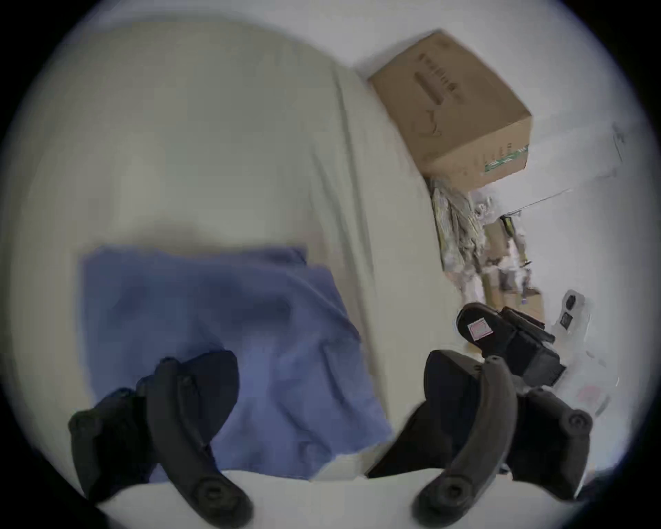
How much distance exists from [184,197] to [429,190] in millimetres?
669

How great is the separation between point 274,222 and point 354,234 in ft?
0.358

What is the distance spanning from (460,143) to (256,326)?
2.437 feet

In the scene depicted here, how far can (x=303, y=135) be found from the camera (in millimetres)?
239

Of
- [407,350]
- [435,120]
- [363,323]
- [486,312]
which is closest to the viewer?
[486,312]

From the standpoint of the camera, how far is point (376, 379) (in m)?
0.211

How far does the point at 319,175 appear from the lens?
0.239 meters

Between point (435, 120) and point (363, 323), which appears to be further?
point (435, 120)

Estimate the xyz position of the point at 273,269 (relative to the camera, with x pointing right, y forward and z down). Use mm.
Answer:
(-42, 140, 3)

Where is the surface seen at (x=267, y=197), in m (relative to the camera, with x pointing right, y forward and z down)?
(-0.064, 0.184, -0.069)

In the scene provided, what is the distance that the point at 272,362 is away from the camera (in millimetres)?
129

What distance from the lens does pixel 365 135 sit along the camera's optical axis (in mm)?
368

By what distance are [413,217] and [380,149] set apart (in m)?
0.177

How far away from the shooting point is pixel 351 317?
0.213 metres

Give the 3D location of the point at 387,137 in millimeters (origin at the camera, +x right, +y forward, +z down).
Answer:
(155, 452, -351)

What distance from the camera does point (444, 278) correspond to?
1.428ft

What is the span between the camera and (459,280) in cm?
49.5

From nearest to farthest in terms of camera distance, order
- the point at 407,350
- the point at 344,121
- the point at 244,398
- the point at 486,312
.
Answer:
the point at 244,398
the point at 486,312
the point at 407,350
the point at 344,121

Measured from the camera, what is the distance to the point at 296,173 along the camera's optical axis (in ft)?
0.709

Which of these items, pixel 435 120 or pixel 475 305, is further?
pixel 435 120

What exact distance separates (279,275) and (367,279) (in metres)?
0.135

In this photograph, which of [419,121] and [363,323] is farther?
[419,121]

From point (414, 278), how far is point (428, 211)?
257 mm
